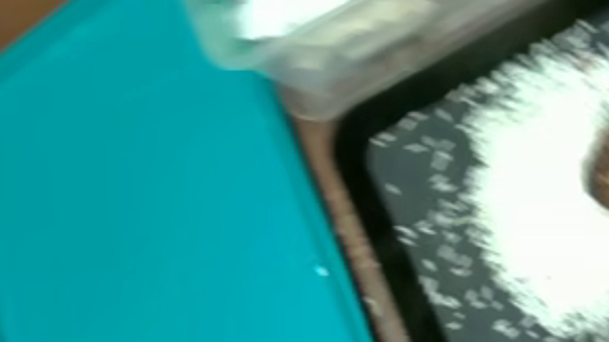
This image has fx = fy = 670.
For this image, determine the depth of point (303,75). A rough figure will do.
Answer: 16 inches.
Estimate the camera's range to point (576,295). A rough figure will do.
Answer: 14 inches.
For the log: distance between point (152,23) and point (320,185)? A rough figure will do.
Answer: 8 inches.
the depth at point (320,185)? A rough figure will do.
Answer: 17 inches.
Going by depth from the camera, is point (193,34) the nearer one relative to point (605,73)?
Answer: No.
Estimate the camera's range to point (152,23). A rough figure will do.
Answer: 20 inches.
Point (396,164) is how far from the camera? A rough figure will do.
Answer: 16 inches.
